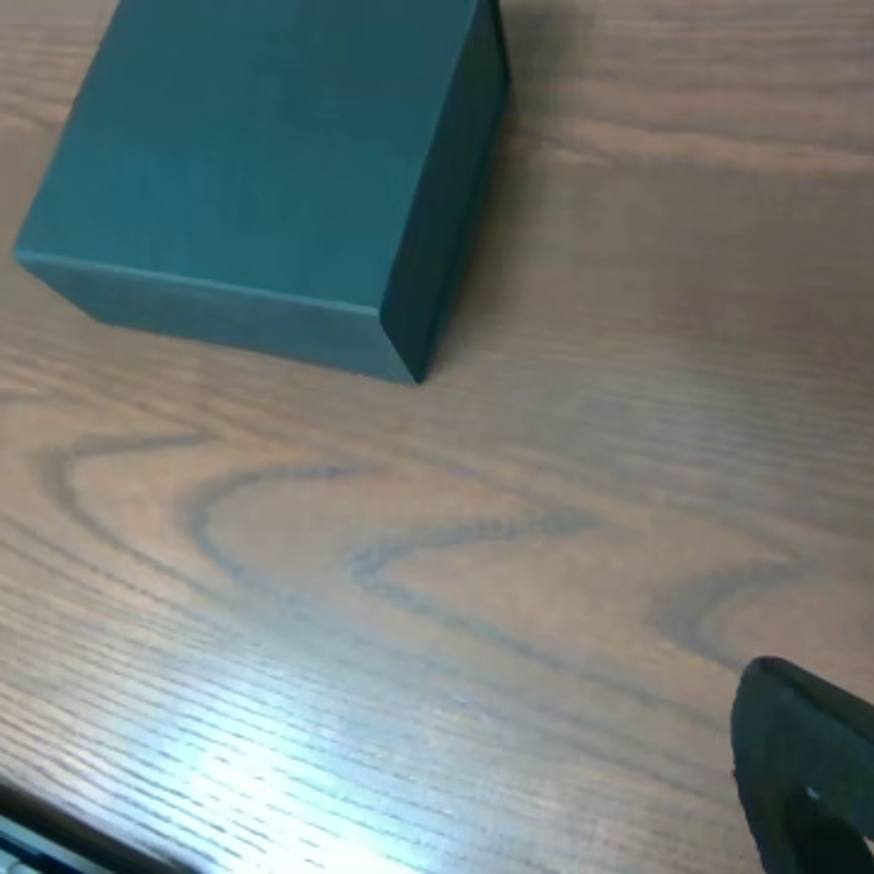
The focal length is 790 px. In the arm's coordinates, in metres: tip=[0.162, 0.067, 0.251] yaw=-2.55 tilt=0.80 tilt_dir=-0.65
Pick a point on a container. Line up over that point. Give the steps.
Container: at (263, 168)
Where the gripper would land: (540, 704)
Error right in the image ≈ -0.097 m
Error up in the image ≈ 0.227 m
Image right, in the arm's axes = (cos(yaw), sin(yaw)) = (cos(-2.55), sin(-2.55)) = (-0.830, -0.558)
Image up, in the arm's axes = (-sin(yaw), cos(yaw)) = (0.558, -0.830)
Move = error right · image right + error up · image up = -0.097 · (-0.830, -0.558) + 0.227 · (0.558, -0.830) = (0.207, -0.134) m
New position = tip + move = (0.162, 0.067) + (0.207, -0.134) = (0.369, -0.067) m
Distance to move = √(0.207² + (-0.134)²) = 0.247 m
Lined up before the move (within 0.02 m)? 0.247 ≥ 0.02, so no
